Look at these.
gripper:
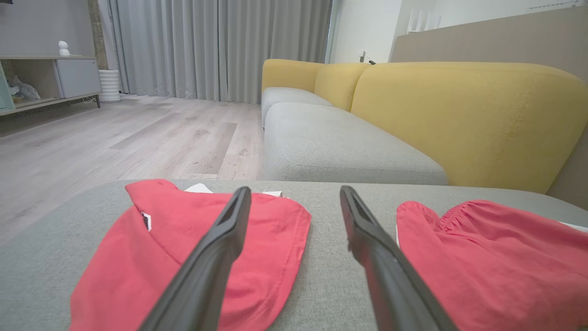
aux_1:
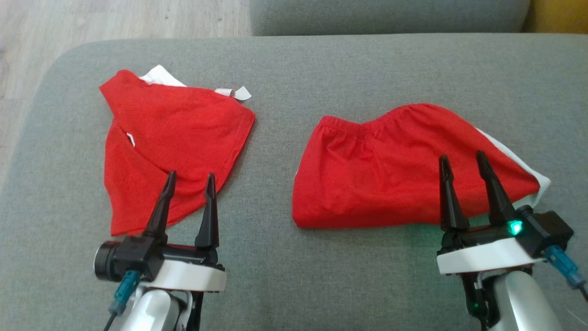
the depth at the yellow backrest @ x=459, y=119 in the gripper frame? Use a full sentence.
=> The range from the camera to the yellow backrest @ x=459, y=119 in the gripper frame is 74 centimeters.
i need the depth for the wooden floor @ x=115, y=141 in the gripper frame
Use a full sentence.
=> The z-distance from the camera to the wooden floor @ x=115, y=141 in the gripper frame is 147 centimeters.
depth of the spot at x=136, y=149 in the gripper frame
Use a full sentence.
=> The camera is separated from the spot at x=136, y=149 in the gripper frame by 139 centimeters.
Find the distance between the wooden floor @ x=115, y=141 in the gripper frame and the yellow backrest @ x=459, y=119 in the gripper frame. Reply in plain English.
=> Straight-line distance, the wooden floor @ x=115, y=141 in the gripper frame to the yellow backrest @ x=459, y=119 in the gripper frame: 190 centimeters.
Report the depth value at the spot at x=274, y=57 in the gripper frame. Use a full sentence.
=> The camera sees the spot at x=274, y=57 in the gripper frame at a depth of 324 centimeters.
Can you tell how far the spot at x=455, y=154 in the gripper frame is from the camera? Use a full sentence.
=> The spot at x=455, y=154 in the gripper frame is at a depth of 74 centimeters.
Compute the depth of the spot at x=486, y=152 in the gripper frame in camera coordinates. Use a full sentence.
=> The distance from the camera to the spot at x=486, y=152 in the gripper frame is 65 centimeters.
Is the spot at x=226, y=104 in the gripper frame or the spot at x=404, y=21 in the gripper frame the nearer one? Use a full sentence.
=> Depth-wise, of the spot at x=226, y=104 in the gripper frame and the spot at x=404, y=21 in the gripper frame, the nearer is the spot at x=404, y=21 in the gripper frame.
